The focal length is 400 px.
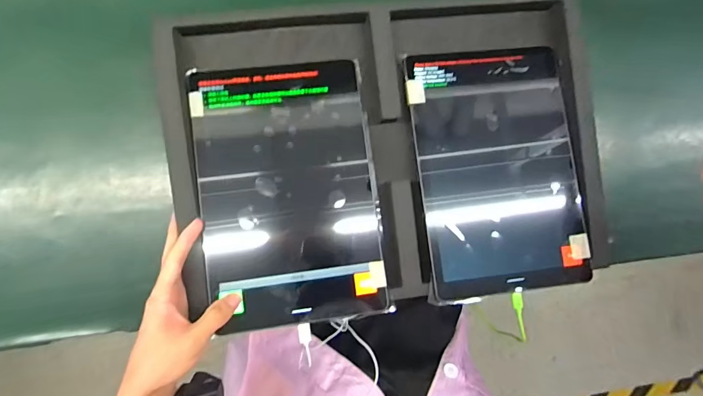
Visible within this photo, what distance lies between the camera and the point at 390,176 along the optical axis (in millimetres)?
404

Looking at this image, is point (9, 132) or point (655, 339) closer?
point (9, 132)

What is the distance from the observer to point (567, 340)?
1.274m

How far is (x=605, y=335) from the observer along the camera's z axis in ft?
3.995

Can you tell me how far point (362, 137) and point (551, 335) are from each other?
1208mm

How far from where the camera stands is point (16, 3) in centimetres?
39.0

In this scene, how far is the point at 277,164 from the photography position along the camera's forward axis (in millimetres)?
389

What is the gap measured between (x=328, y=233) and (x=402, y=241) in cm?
7.4

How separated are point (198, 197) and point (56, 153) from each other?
0.164 metres

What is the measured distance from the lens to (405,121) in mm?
411

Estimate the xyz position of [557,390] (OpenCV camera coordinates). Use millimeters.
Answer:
(662, 619, 1284)

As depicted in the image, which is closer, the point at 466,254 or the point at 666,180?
the point at 466,254

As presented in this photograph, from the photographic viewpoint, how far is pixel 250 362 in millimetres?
606

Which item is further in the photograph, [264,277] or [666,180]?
[666,180]

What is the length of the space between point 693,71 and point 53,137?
100.9cm

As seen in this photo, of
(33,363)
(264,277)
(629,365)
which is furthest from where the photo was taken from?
(629,365)

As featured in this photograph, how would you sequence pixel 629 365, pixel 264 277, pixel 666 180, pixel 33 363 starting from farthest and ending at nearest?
1. pixel 629 365
2. pixel 33 363
3. pixel 666 180
4. pixel 264 277

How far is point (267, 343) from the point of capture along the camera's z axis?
0.583m

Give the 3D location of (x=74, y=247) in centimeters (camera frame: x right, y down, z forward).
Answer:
(-27.6, 4.9, 39.3)

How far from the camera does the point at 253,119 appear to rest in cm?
39.1

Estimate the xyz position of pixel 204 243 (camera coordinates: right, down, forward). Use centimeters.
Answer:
(-13.8, 4.3, 37.2)

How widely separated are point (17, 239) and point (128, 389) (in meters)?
0.197

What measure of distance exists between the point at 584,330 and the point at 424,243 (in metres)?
1.124
